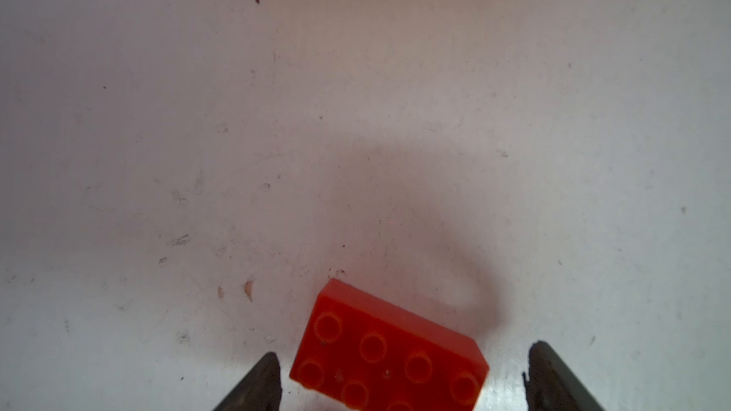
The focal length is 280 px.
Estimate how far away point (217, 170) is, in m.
0.12
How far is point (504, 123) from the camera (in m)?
0.11
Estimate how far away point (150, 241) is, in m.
0.12
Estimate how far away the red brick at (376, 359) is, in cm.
9.1
